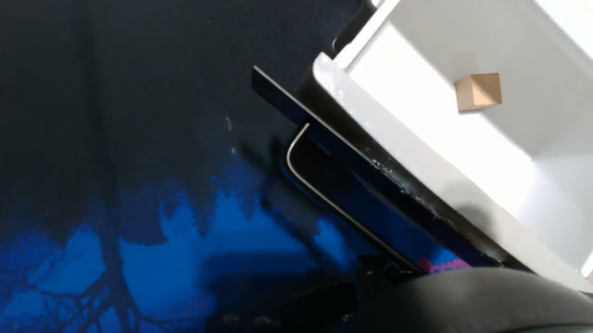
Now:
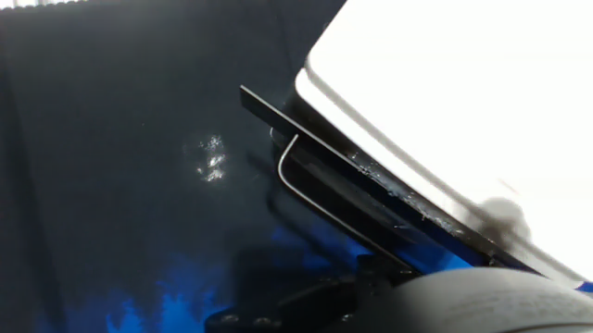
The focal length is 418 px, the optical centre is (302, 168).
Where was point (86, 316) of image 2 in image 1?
[140, 203]
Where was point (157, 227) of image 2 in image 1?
[216, 124]
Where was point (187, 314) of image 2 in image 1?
[238, 213]
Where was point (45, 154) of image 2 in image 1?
[112, 39]
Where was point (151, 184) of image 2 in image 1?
[213, 82]
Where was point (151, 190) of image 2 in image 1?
[212, 87]
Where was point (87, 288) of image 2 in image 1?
[143, 175]
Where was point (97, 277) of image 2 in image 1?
[154, 166]
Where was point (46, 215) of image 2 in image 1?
[108, 99]
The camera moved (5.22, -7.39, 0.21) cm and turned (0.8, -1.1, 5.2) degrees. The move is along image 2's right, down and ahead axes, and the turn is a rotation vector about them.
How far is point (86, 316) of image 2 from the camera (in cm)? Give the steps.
Same point in image 1: (140, 203)
Lens distortion: small
With the camera's turn undone = (140, 203) rotated by (-0.8, 1.1, -5.2) degrees = (153, 223)
Parallax in y = 223 - 316 = -93 px
Pixels from centre = 223 - 168 = 55 px
Depth = (focal length × move down - pixels from centre × move ahead) / parallax = (418 × (-7.39) - 55 × 0.21) / (-93) = (-3089.02 - 11.55) / (-93) = -3100.57 / (-93) = 33.3 cm
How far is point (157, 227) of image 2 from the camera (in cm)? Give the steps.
Same point in image 1: (216, 124)
Lens distortion: small
With the camera's turn undone = (216, 124) rotated by (-0.8, 1.1, -5.2) degrees = (221, 138)
Parallax in y = 138 - 227 = -89 px
Pixels from centre = 138 - 168 = -30 px
Depth = (focal length × move down - pixels from centre × move ahead) / parallax = (418 × (-7.39) - (-30) × 0.21) / (-89) = (-3089.02 - (-6.3)) / (-89) = -3082.72 / (-89) = 34.6 cm
